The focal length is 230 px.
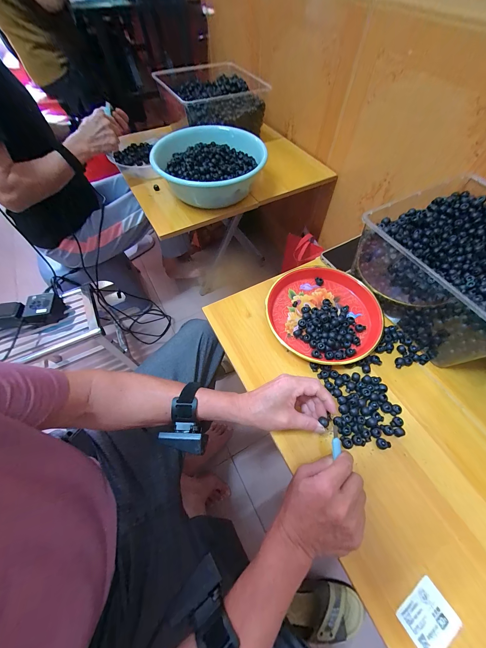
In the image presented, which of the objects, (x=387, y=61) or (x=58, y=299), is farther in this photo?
(x=58, y=299)

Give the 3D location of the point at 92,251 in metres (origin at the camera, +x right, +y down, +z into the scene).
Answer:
(-0.430, -0.204, 0.674)

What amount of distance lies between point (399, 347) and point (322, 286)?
0.184 meters

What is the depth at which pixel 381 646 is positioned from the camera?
52.3 cm

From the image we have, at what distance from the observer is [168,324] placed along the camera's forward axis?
96.1 centimetres

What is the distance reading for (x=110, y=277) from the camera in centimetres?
81.8

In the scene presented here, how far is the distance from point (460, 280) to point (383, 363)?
19.7cm

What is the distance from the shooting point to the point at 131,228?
70.4 centimetres

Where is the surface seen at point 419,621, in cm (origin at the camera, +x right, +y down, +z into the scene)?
(20.3, 34.4, 24.8)

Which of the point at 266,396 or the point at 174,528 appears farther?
the point at 174,528

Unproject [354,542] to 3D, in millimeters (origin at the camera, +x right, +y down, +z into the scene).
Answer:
(129, 253, 253)

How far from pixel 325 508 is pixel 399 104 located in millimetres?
735

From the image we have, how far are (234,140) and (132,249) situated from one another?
0.703 metres

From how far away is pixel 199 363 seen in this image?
0.534 metres

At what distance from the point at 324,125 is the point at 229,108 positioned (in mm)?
268

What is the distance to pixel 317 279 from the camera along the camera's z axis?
0.487 m

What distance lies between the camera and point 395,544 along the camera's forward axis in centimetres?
28.5

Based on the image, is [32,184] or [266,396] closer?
[266,396]

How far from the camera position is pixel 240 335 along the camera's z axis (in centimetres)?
43.4

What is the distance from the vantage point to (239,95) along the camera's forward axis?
621 millimetres

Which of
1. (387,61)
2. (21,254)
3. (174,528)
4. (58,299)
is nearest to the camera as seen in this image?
(174,528)

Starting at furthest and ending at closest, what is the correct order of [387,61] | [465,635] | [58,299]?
[58,299]
[387,61]
[465,635]

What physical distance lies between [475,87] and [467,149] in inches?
3.36
